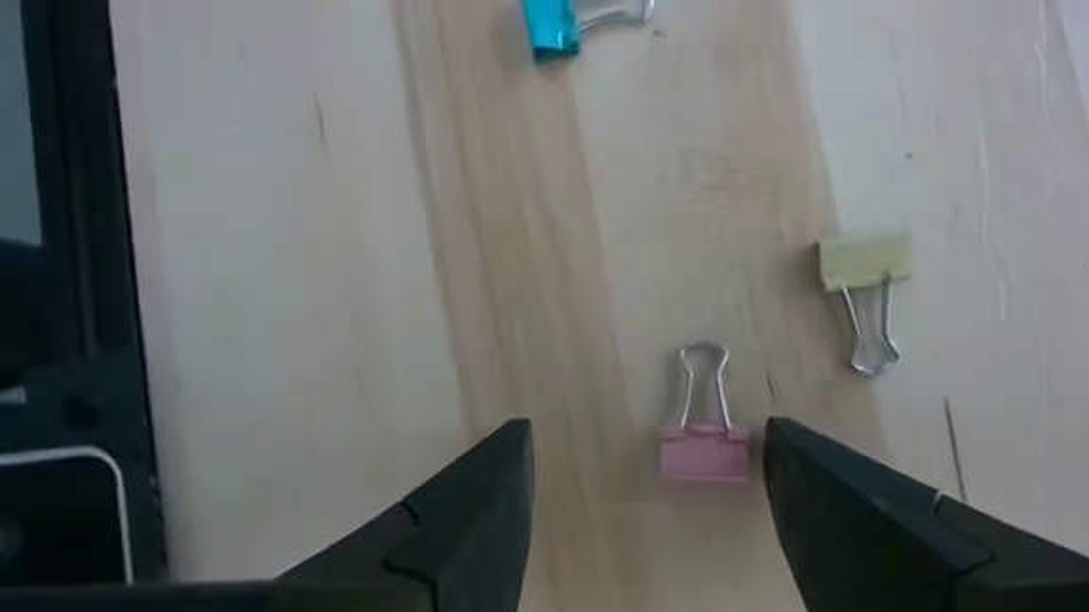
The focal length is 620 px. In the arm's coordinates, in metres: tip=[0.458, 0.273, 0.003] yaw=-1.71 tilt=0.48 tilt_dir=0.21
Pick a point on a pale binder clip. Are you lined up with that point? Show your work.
Pale binder clip: pixel (863, 265)
Going straight down, the gripper lands at: (664, 447)
Gap right in the picture ≈ 0.036 m
Gap up in the picture ≈ 0.032 m
Picture right, in the arm's axes = (cos(yaw), sin(yaw)) = (cos(-1.71), sin(-1.71)) = (-0.139, -0.990)
Picture up, in the arm's axes = (-sin(yaw), cos(yaw)) = (0.990, -0.139)
Move = gap right · picture right + gap up · picture up = 0.036 · (-0.139, -0.990) + 0.032 · (0.990, -0.139) = (0.027, -0.040) m
New position = tip + move = (0.458, 0.273) + (0.027, -0.040) = (0.485, 0.233) m
Distance to move = √(0.027² + (-0.040)²) = 0.048 m
Lined up (within 0.02 m)? 0.048 ≥ 0.02, so no
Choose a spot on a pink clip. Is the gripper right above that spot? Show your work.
Pink clip: pixel (704, 449)
Going straight down, the gripper lands at: (664, 447)
Gap right in the picture ≈ 0.007 m
Gap up in the picture ≈ 0.000 m
Picture right, in the arm's axes = (cos(yaw), sin(yaw)) = (cos(-1.71), sin(-1.71)) = (-0.139, -0.990)
Picture up, in the arm's axes = (-sin(yaw), cos(yaw)) = (0.990, -0.139)
Move = gap right · picture right + gap up · picture up = 0.007 · (-0.139, -0.990) + 0.000 · (0.990, -0.139) = (-0.001, -0.007) m
New position = tip + move = (0.458, 0.273) + (-0.001, -0.007) = (0.457, 0.266) m
Distance to move = √((-0.001)² + (-0.007)²) = 0.007 m
Lined up (within 0.02 m)? 0.007 < 0.02, so yes
